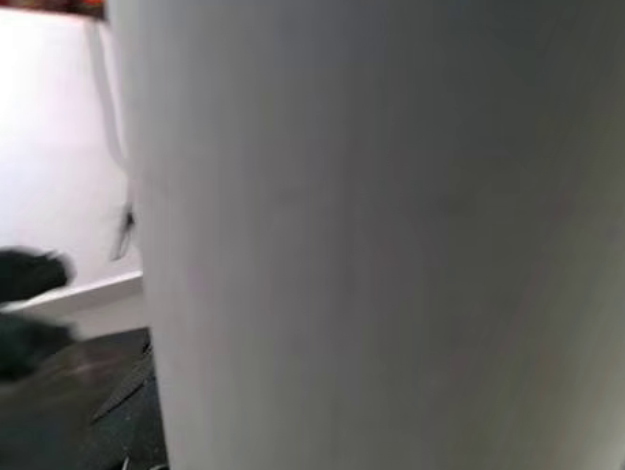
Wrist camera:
Along the camera's viewing axis, the leg near 383,247 is four centimetres out.
From the surface at 168,450 to the leg near 383,247 it is four centimetres.
Comparing the surface at 549,51 with the surface at 168,450, the nearer to the camera is the surface at 549,51.
